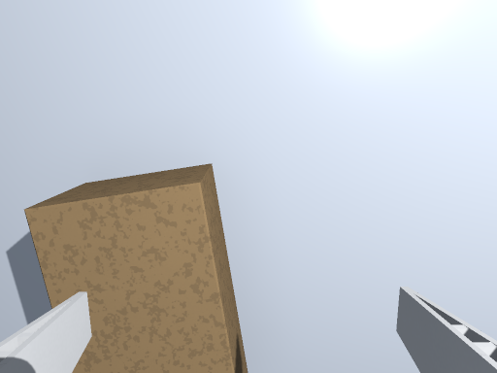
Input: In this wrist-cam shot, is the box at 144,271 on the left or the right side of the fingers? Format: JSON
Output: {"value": "left"}
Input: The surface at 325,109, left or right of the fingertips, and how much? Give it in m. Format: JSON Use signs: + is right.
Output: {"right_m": 0.048}
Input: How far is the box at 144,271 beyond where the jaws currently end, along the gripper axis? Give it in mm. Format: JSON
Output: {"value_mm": 50}
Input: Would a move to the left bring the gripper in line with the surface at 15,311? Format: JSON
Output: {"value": true}
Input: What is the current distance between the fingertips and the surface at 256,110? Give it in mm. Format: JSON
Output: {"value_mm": 130}
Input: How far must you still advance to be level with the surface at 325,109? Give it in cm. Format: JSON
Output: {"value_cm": 11.6}
